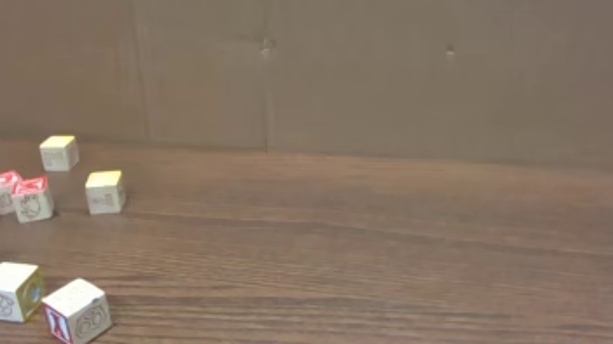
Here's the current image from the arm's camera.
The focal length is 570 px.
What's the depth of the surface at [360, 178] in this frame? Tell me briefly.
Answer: The depth of the surface at [360, 178] is 58.4 cm.
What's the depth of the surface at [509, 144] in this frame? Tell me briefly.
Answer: The depth of the surface at [509, 144] is 59.7 cm.
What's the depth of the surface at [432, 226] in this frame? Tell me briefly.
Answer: The depth of the surface at [432, 226] is 49.8 cm.
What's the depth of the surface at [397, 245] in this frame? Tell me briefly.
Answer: The depth of the surface at [397, 245] is 47.3 cm.
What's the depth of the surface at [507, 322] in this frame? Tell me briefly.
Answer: The depth of the surface at [507, 322] is 38.4 cm.
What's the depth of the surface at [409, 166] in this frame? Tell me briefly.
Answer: The depth of the surface at [409, 166] is 60.9 cm.
